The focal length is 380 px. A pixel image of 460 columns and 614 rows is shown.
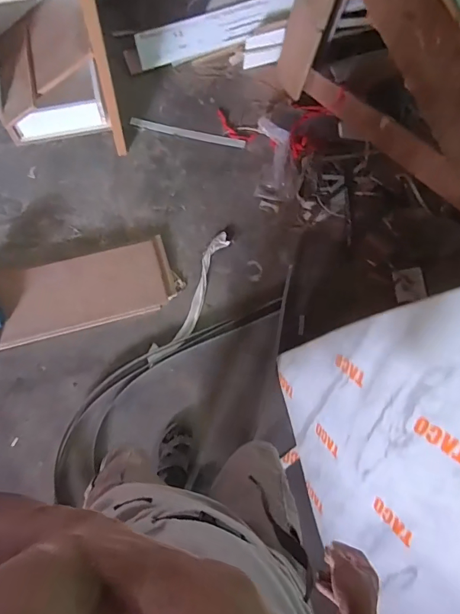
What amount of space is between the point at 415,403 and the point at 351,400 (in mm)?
199

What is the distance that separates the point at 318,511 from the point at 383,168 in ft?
4.733

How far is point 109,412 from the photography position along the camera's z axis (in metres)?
1.382

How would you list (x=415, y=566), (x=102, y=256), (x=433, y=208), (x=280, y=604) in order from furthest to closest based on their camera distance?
(x=433, y=208)
(x=102, y=256)
(x=415, y=566)
(x=280, y=604)

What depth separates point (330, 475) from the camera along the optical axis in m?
1.253

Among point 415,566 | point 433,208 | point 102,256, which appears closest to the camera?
point 415,566

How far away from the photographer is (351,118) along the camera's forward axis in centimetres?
151.1

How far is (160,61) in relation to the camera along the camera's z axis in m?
1.835

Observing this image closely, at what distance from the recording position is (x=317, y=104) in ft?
6.034

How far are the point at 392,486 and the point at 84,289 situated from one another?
121.3 cm

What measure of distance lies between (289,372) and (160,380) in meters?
0.488

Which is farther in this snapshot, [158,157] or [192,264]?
[158,157]

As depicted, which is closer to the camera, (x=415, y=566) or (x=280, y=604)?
(x=280, y=604)

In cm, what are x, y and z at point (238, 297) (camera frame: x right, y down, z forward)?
(2.7, -4.0, 156.8)

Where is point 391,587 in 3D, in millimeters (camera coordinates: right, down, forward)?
(391, 695, 994)

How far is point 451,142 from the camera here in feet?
3.714

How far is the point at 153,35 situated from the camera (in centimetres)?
176.7

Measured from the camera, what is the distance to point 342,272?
1707 millimetres

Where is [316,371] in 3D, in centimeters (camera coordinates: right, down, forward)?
(26.7, 20.4, 124.8)

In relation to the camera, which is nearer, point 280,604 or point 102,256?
point 280,604

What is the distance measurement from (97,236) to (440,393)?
1387 mm

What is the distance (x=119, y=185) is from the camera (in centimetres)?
171.9

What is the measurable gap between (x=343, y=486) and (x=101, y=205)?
1449 mm
